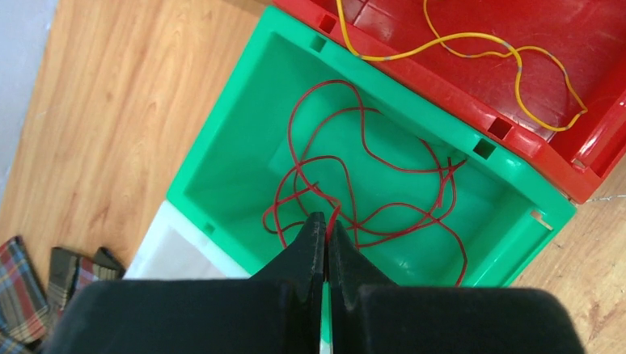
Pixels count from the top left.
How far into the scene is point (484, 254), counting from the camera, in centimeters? 17.6 cm from the camera.
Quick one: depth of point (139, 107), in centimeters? Somewhere near 31.0 cm.
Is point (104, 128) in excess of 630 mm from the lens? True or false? false
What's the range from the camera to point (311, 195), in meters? Roughly 0.248 m from the viewpoint.
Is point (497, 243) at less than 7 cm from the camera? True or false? false
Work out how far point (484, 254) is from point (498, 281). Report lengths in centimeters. About 1.6 cm apart.
